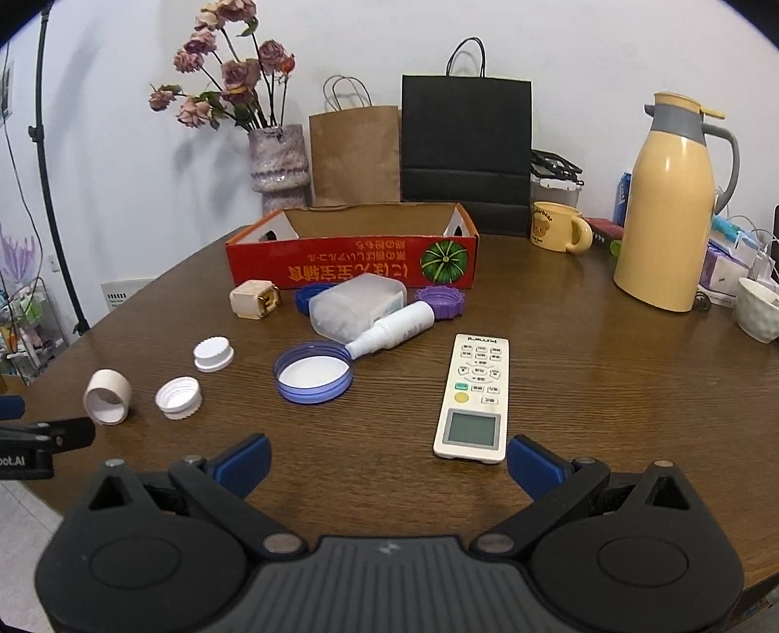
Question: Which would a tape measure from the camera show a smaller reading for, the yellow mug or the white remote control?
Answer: the white remote control

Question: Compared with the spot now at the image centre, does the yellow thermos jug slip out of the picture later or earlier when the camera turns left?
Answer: earlier

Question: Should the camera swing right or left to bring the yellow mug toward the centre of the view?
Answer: right

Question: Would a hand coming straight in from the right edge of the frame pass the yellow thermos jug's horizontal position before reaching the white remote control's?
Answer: yes

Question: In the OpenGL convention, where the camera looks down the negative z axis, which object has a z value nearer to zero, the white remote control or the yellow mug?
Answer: the white remote control

